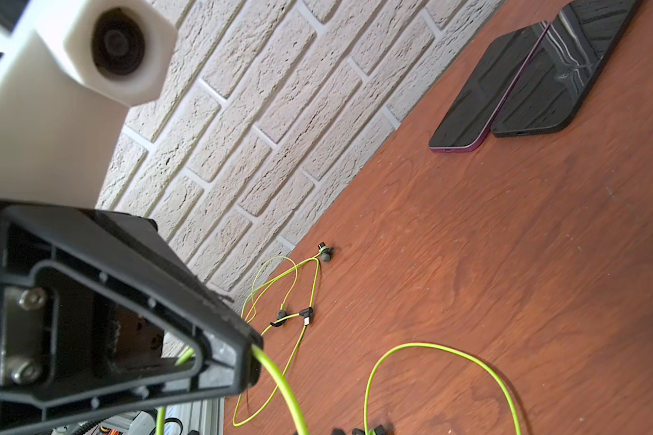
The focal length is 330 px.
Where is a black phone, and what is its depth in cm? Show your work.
Position in the image: (459, 134)
Endpoints: (448, 151), (528, 26)
Span in pixels = √((528 - 448)² + (151 - 26)²) = 148 px
Actual span ≈ 14.7 cm
Distance = focal length · actual span / span in pixels = 330 · 14.7 / 148 = 32.8 cm
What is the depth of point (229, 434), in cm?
40.9
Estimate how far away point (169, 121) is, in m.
0.477
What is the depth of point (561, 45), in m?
0.293
